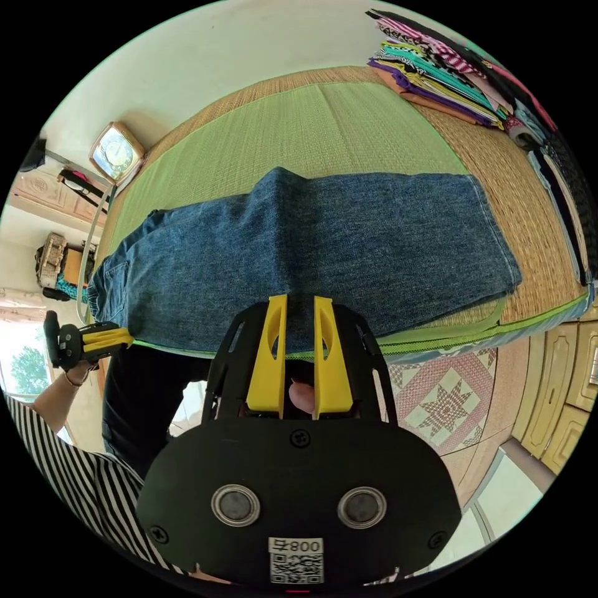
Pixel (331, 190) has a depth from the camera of twenty-three centimetres.
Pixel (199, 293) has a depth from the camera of twenty-seven centimetres.
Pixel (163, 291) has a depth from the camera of thirty centimetres.
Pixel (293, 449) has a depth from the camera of four centimetres.
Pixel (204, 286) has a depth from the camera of twenty-seven centimetres.
